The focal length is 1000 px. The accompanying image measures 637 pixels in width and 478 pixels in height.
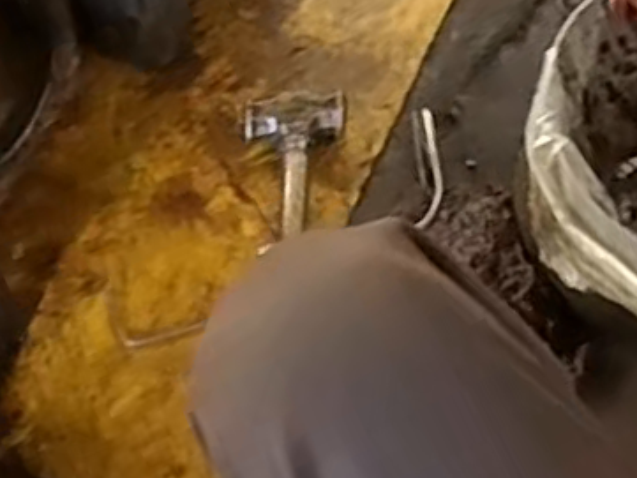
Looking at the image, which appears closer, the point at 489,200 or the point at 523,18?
the point at 489,200

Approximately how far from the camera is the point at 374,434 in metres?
0.345

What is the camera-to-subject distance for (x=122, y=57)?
96.9cm

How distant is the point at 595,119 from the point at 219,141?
34.4 centimetres

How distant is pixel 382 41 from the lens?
98.4 cm

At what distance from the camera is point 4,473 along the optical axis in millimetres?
811

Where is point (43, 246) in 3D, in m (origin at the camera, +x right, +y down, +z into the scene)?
(-0.249, 0.006, 0.899)

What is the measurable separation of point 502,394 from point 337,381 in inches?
2.43

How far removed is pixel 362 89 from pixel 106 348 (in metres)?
0.343

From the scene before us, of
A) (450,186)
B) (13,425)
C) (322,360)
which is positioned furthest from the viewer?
(450,186)

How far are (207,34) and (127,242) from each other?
0.237 m

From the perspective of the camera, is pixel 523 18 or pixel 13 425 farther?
pixel 523 18

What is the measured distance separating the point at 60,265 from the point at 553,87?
1.485ft

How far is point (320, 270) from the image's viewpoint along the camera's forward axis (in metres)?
0.365

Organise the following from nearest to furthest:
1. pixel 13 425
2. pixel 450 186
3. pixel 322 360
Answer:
pixel 322 360, pixel 13 425, pixel 450 186

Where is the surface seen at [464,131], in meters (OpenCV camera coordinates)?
(0.139, -0.102, 0.942)

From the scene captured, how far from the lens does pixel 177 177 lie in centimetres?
93.2

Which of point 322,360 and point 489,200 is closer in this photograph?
point 322,360

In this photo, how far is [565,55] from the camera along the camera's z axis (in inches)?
30.45

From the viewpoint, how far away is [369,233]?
38.4 centimetres

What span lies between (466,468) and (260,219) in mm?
575

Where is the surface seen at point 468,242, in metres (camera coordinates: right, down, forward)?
(0.128, 0.003, 0.848)

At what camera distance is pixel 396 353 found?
355 mm
